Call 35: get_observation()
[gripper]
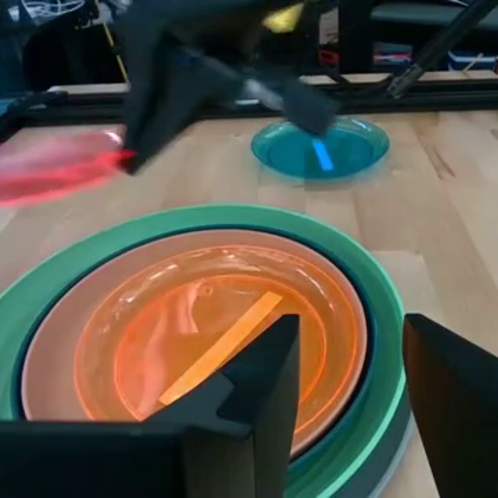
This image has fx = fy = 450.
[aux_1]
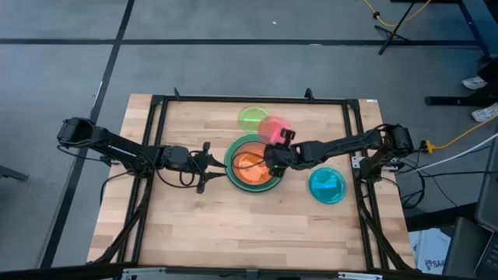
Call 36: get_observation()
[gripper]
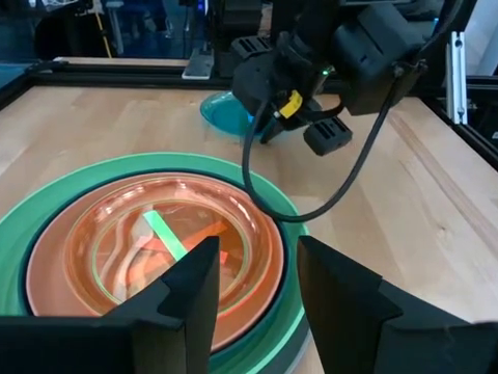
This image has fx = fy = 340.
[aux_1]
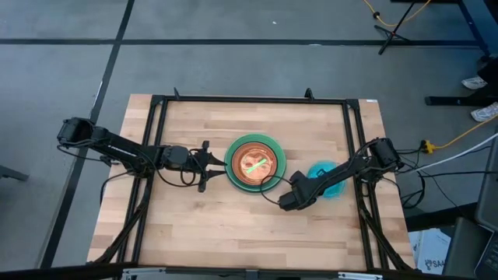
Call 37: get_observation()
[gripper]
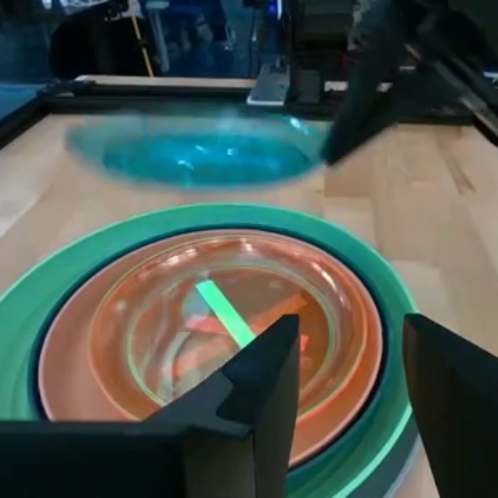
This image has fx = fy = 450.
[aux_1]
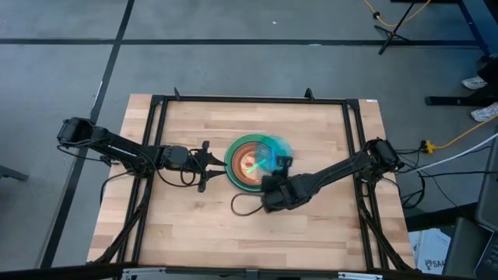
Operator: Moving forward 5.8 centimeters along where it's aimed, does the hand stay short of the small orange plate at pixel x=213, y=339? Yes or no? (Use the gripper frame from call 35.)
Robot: Yes
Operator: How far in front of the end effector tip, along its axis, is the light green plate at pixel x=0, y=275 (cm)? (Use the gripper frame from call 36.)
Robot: About 10.2 centimeters
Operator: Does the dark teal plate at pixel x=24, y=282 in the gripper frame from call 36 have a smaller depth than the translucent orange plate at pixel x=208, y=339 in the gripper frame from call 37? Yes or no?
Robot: Yes
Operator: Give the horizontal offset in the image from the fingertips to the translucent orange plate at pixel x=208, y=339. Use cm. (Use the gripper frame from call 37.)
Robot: Left: 7.1 centimeters
